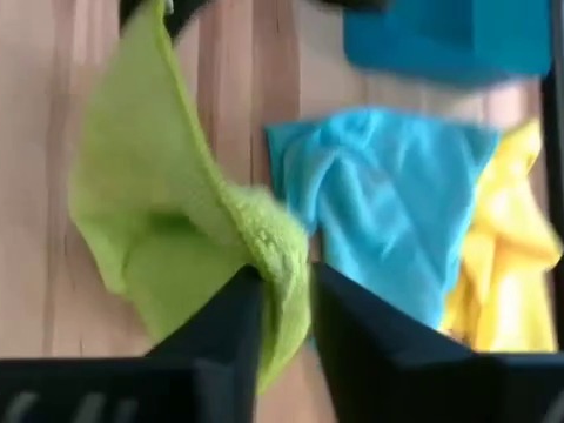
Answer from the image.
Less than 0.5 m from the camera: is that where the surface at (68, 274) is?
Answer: yes
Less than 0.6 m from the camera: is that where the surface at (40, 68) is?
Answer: yes
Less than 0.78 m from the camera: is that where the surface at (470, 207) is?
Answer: yes
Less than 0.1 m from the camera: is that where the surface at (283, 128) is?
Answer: no
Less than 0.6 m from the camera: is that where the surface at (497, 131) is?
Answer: yes
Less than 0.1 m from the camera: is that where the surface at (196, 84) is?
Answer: no
